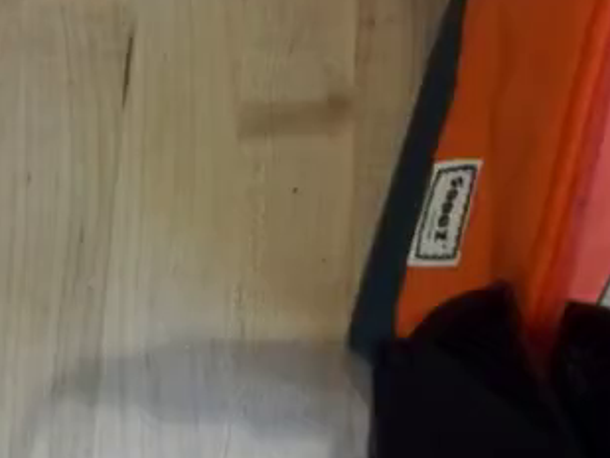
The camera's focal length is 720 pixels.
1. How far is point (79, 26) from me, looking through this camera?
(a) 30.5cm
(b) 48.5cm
(a) 30.5cm
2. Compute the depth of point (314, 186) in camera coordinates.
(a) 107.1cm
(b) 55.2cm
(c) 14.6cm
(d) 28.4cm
(d) 28.4cm
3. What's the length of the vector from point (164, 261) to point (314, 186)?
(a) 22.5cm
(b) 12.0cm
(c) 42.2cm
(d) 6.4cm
(d) 6.4cm
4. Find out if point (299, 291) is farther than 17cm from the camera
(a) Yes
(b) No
(a) Yes
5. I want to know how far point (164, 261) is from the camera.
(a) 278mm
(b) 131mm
(a) 278mm
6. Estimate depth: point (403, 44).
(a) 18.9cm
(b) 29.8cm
(b) 29.8cm
